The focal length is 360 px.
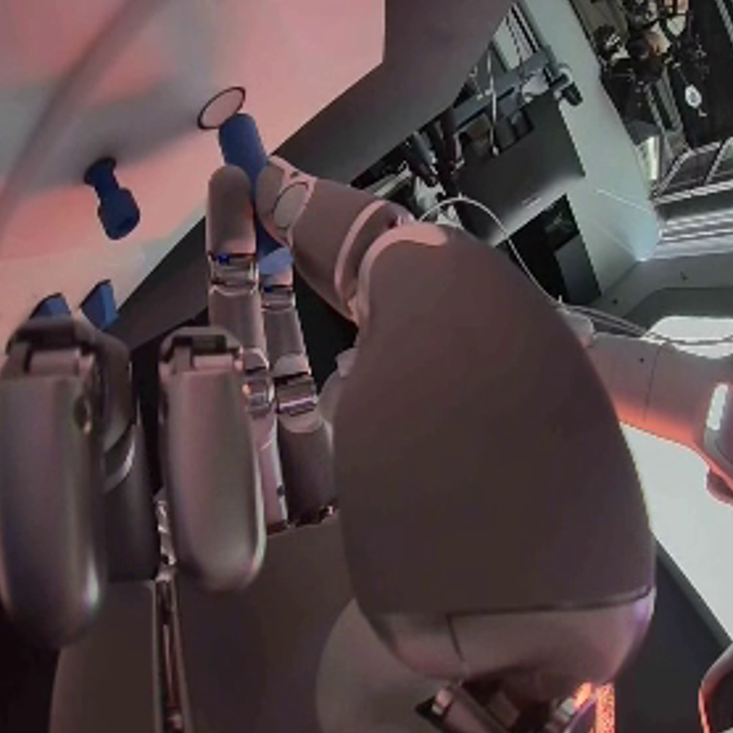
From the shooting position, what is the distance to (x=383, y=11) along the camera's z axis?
144 millimetres

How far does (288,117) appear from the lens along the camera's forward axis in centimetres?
18.0

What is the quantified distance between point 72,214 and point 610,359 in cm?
52.0

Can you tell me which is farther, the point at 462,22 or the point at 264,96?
the point at 462,22

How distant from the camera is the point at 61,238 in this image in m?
0.105

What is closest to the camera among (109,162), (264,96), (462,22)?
(109,162)

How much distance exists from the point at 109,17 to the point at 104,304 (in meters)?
0.148

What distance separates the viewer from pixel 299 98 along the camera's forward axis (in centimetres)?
16.8

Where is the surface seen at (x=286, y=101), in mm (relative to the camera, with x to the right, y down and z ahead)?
(-42, -110, 159)

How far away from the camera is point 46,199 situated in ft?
0.265

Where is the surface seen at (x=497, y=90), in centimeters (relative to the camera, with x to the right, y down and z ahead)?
(54.3, -87.8, 120.0)

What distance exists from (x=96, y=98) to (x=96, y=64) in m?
0.010

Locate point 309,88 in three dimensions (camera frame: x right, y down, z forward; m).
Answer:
(-0.030, -0.121, 0.166)

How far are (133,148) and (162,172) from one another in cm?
3.0

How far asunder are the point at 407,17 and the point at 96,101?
18.2 cm

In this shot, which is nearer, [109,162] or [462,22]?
[109,162]

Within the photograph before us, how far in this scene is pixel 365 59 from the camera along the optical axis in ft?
0.599

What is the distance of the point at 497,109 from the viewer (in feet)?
4.136

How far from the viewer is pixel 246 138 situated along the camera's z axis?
122 millimetres

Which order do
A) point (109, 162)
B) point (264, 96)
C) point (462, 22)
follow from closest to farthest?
point (109, 162)
point (264, 96)
point (462, 22)

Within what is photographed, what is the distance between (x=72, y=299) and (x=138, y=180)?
8.2cm

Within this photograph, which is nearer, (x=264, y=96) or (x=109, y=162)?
(x=109, y=162)

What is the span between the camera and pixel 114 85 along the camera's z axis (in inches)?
2.69
